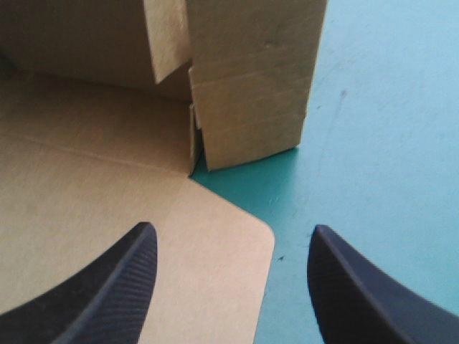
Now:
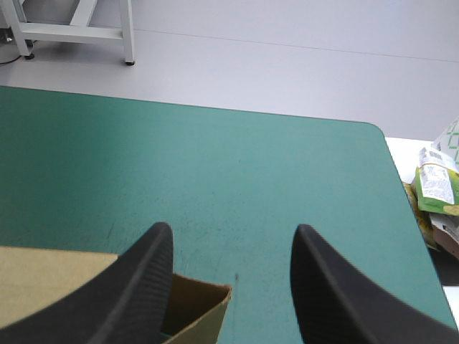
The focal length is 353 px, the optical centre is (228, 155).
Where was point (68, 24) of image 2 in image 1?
out of view
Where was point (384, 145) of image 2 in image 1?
out of view
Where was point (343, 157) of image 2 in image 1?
out of view
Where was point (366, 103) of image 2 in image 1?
out of view
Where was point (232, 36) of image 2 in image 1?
out of view
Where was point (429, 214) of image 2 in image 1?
out of view
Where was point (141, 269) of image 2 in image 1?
on the gripper
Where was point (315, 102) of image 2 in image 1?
out of view
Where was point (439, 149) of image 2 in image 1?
out of view
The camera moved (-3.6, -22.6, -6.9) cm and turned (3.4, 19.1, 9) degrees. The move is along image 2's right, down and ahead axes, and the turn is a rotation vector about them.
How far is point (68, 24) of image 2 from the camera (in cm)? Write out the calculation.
Match in image 1: out of view, so can't triangulate
Estimated depth ≈ 177.4 cm
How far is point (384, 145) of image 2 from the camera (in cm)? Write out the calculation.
Match in image 1: out of view, so can't triangulate
Estimated depth ≈ 72.3 cm
